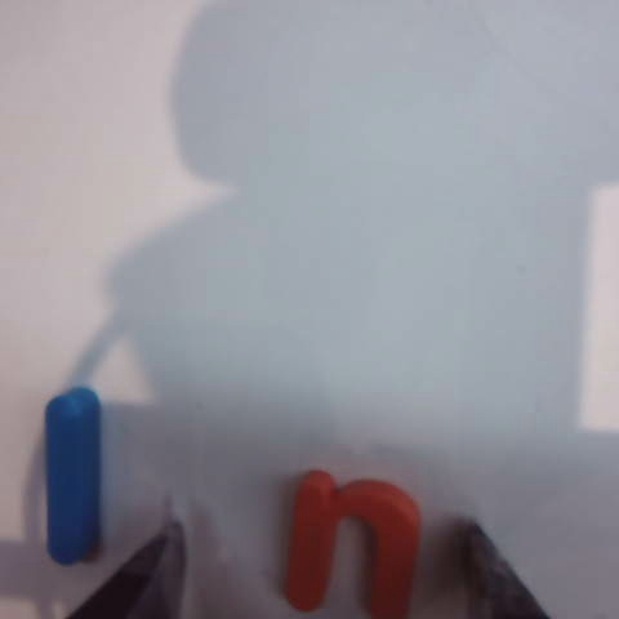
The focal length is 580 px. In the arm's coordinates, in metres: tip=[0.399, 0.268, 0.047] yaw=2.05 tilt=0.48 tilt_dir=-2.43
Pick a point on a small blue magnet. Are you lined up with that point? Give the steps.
Small blue magnet: pixel (71, 475)
Where the gripper would land: (326, 530)
Error right in the image ≈ -0.045 m
Error up in the image ≈ 0.007 m
Image right, in the arm's axes = (cos(yaw), sin(yaw)) = (cos(2.05), sin(2.05)) = (-0.461, 0.887)
Image up, in the arm's axes = (-sin(yaw), cos(yaw)) = (-0.887, -0.461)
Move = error right * image right + error up * image up = -0.045 * (-0.461, 0.887) + 0.007 * (-0.887, -0.461) = (0.015, -0.043) m
Target = tip + move = (0.399, 0.268) + (0.015, -0.043) = (0.414, 0.225) m
Length of the move = sqrt(0.015^2 + (-0.043)^2) = 0.046 m
Lined up (within 0.02 m)? 0.046 >= 0.02, so no
